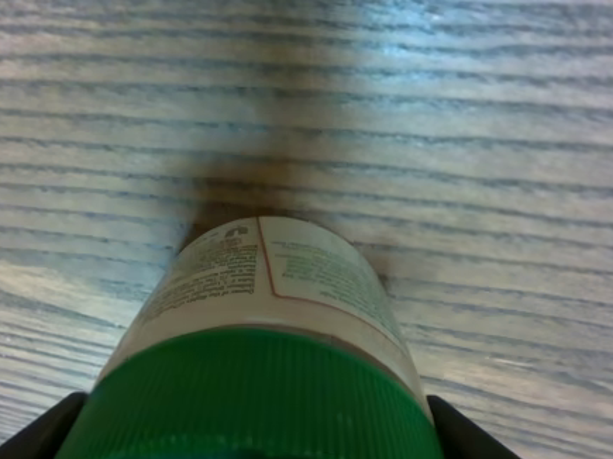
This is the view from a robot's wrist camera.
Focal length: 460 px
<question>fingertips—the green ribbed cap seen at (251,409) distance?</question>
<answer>Roughly 3.7 centimetres.</answer>
